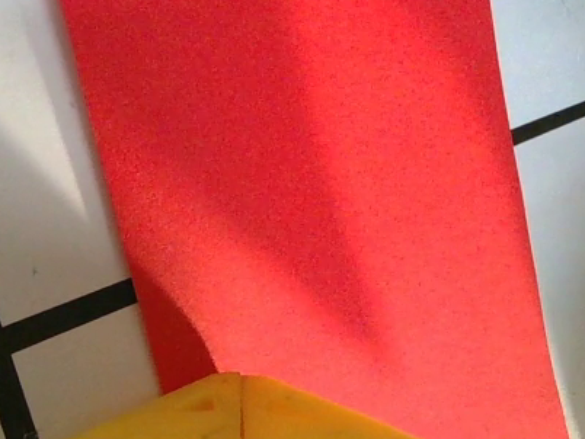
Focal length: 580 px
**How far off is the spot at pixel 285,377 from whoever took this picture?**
10.3 cm

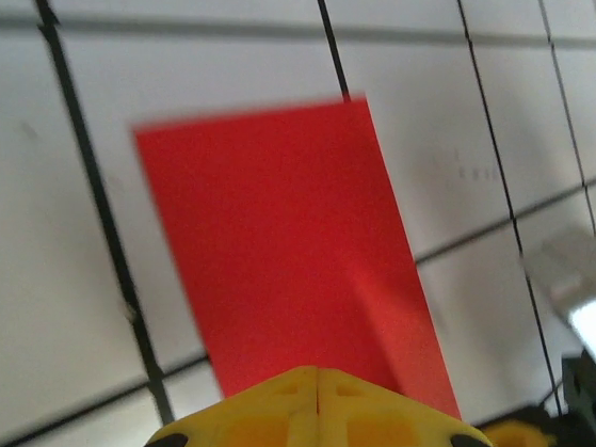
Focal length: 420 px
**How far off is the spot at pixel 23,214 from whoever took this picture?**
10.5 cm

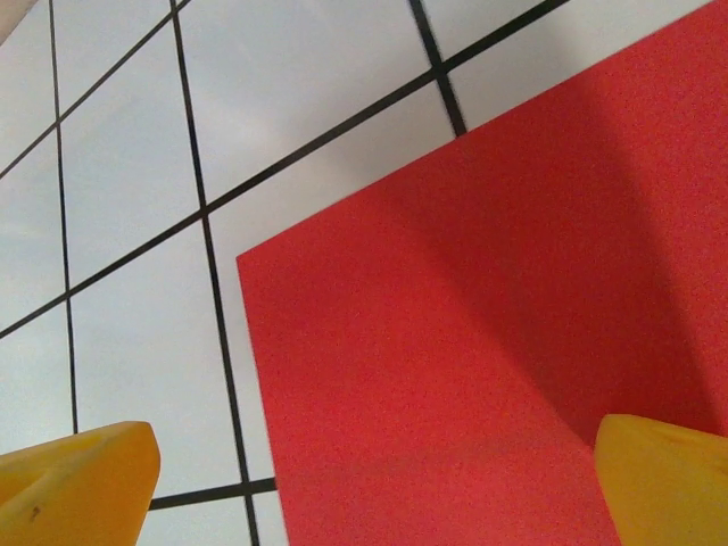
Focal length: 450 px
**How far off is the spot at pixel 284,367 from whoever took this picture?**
14.2 cm

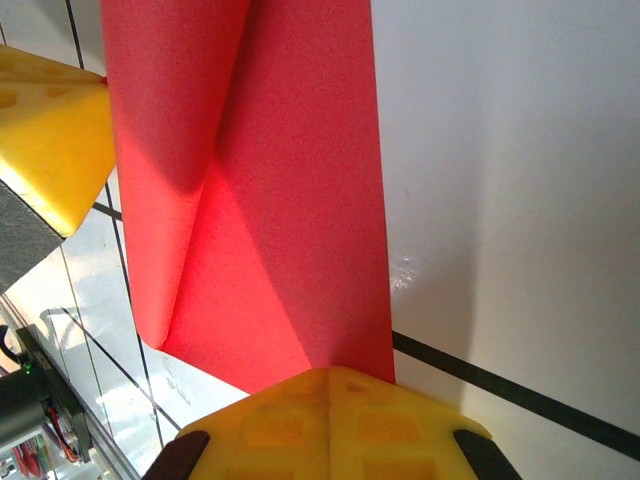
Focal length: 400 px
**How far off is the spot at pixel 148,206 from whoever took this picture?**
9.7 cm

